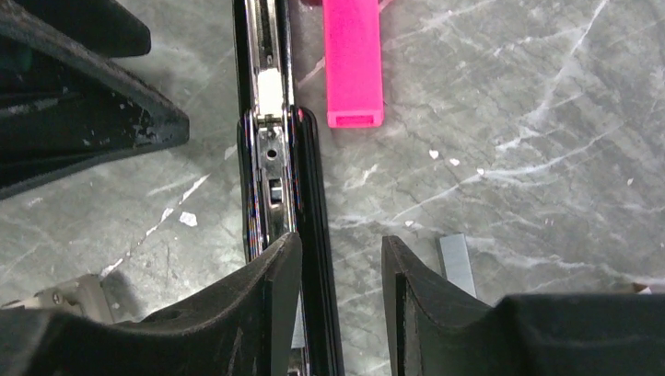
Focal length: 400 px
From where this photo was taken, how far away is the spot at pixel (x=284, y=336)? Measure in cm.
Its depth is about 11.3 centimeters.
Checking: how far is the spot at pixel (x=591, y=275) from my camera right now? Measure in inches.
Its depth is about 7.3 inches.
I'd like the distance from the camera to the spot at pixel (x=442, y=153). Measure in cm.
I'd say 19.0 centimeters.
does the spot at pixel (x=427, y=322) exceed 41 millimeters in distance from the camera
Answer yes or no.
Yes
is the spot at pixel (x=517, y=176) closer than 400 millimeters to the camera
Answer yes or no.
Yes
